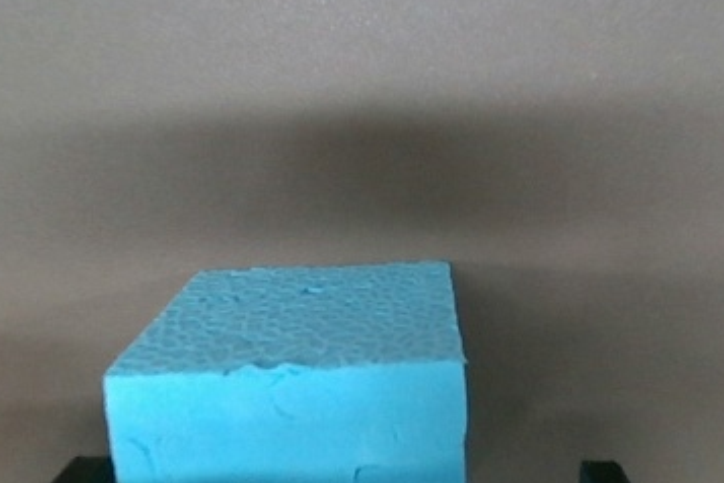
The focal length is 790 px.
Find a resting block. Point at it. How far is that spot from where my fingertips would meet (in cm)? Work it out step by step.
Where the fingertips would meet: at (350, 478), depth ~ 16.4 cm
Resting block: at (286, 406), depth ~ 12.7 cm
Forward = object depth - fingertip depth = 12.7 - 16.4 = -3.7 cm
Right of the fingertips ~ -0.8 cm
Down from the fingertips ~ -2.6 cm
Straight-line distance = sqrt(forward**2 + right**2 + down**2) = sqrt((-3.7)**2 + (-0.8)**2 + (-2.6)**2) = 4.6 cm
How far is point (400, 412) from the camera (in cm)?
12.7
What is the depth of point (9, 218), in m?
0.179
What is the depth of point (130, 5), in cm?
17.0
